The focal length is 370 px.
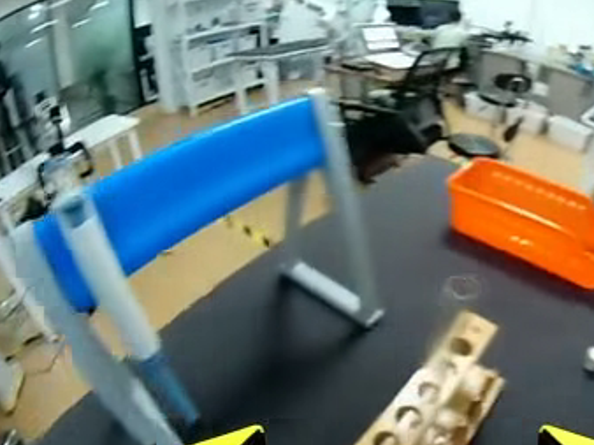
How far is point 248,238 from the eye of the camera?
2.00 meters

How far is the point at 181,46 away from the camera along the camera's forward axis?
12.828 feet

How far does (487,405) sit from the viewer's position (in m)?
0.31

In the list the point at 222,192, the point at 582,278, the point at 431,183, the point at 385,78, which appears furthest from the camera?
the point at 385,78

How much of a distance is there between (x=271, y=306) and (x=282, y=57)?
2750mm

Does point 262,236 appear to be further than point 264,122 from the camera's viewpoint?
Yes

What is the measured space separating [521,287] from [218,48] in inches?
181.94

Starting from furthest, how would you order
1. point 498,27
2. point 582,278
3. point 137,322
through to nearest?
point 498,27 > point 582,278 > point 137,322

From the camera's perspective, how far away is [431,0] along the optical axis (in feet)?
15.83

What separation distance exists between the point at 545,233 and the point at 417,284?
208mm

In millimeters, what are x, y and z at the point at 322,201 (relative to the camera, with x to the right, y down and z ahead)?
(149, -125, 2226)

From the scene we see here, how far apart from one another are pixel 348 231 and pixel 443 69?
172.6 centimetres

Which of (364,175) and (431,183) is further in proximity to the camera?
(364,175)

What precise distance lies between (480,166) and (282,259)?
0.39 metres

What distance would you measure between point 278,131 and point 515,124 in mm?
1821

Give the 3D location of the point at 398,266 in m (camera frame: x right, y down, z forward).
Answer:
(0.147, 0.064, 0.528)

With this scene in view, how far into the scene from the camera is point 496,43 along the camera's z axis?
3.62 metres

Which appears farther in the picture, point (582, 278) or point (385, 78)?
point (385, 78)

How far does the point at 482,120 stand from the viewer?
3389 millimetres

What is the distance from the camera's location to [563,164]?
254.9cm

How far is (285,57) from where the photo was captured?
2834mm

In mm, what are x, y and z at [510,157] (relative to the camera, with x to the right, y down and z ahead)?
(1658, -591, 2627)

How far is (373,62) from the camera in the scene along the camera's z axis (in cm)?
206.4
